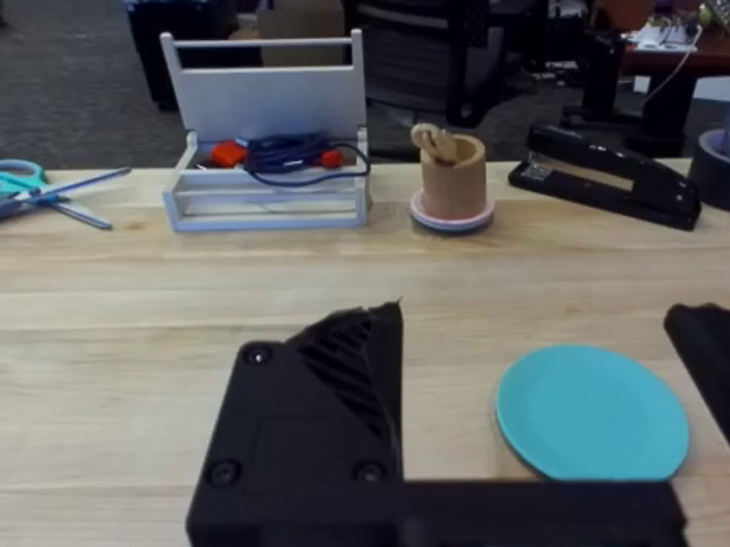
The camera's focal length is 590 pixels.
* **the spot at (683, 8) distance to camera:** 145 cm.
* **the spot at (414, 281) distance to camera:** 49 cm.
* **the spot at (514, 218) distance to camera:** 56 cm.
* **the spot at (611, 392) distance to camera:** 37 cm.
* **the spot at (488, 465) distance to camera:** 34 cm.
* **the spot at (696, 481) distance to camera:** 32 cm.
